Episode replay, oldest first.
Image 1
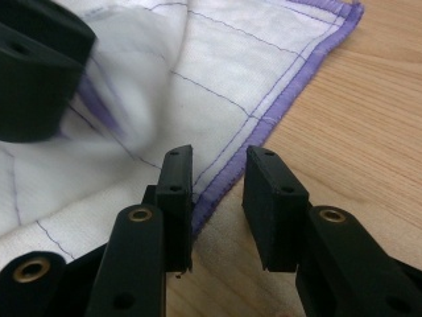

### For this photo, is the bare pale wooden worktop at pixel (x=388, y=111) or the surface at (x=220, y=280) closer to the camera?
The surface at (x=220, y=280) is the nearer one.

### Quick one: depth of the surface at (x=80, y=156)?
That's 0.095 meters.

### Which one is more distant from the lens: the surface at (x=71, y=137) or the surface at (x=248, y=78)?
The surface at (x=248, y=78), it's more distant.

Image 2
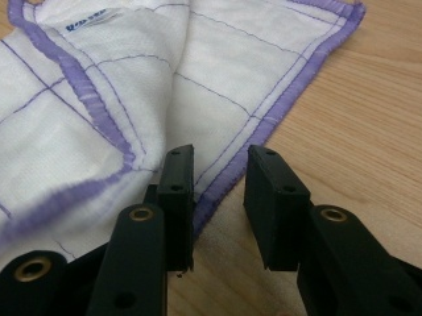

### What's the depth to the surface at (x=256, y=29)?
0.162 meters from the camera.

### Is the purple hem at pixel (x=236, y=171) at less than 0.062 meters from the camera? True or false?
false

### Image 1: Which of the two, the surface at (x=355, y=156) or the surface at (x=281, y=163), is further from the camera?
It's the surface at (x=355, y=156).

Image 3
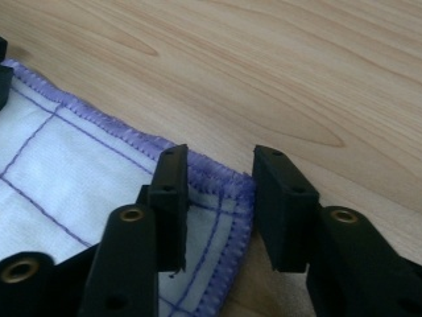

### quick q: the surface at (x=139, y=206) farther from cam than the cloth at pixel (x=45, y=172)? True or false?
false

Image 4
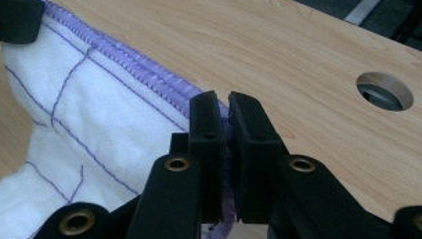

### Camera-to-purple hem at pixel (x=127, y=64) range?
The depth is 0.112 meters.

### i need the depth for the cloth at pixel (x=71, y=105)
Roughly 0.118 meters from the viewpoint.

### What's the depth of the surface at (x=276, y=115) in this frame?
About 0.258 meters from the camera.

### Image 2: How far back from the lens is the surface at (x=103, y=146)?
I'd say 0.098 meters.

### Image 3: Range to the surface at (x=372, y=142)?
Roughly 0.123 meters.

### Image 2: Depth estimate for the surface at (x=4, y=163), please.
Somewhere near 0.110 meters.

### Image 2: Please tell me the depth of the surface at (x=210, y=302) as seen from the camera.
It's 0.094 meters away.

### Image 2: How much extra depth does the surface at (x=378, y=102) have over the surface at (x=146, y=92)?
by 0.043 meters

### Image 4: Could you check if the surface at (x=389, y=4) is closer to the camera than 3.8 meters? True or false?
true

